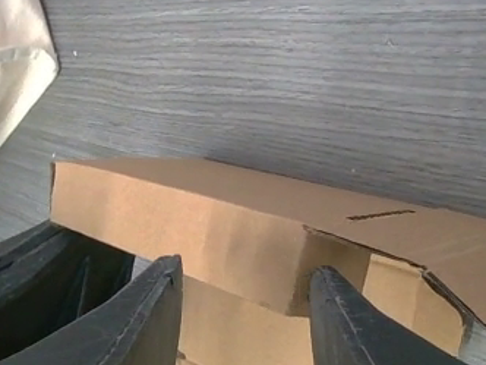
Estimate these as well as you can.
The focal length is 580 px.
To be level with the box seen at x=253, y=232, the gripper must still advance 0.7 inches.
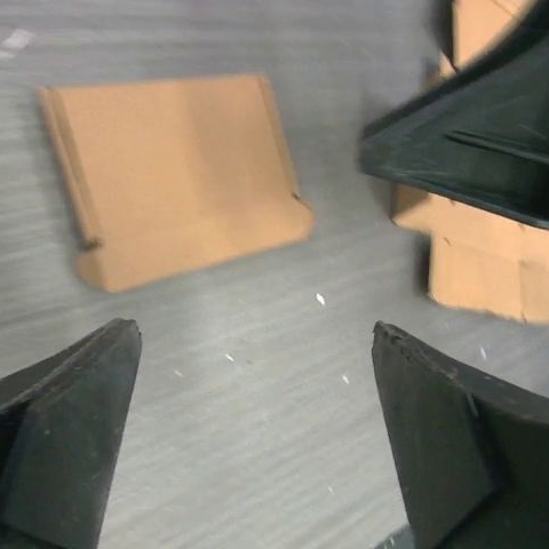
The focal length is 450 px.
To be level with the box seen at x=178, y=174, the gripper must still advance 4.8 inches.
